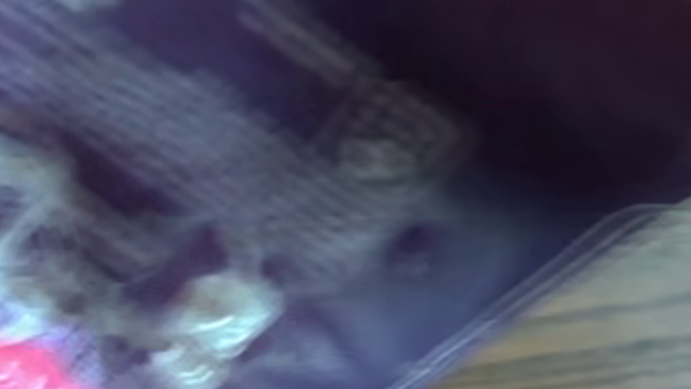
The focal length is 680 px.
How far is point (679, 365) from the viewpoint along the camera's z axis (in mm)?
150

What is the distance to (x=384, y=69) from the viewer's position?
7.3 centimetres

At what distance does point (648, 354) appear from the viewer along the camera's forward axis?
15.0 cm

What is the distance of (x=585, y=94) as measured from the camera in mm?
72

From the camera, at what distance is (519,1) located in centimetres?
7.0

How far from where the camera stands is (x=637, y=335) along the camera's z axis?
0.148 metres

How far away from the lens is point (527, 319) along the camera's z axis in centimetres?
15.3

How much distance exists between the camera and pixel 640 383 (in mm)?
156
